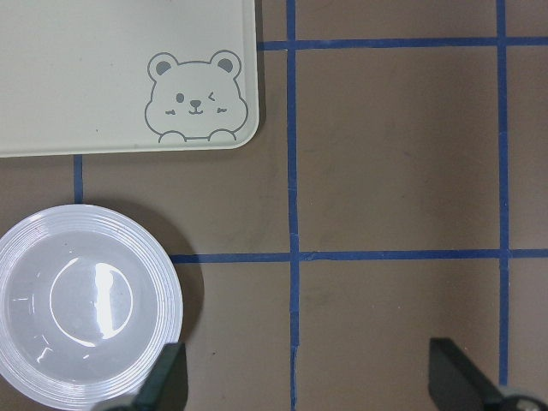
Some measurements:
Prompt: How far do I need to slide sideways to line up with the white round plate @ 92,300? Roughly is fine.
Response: 22 cm left.

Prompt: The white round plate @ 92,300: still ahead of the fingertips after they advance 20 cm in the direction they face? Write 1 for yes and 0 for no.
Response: 1

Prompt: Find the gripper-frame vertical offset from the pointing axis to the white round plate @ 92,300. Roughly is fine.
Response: 8 cm down.

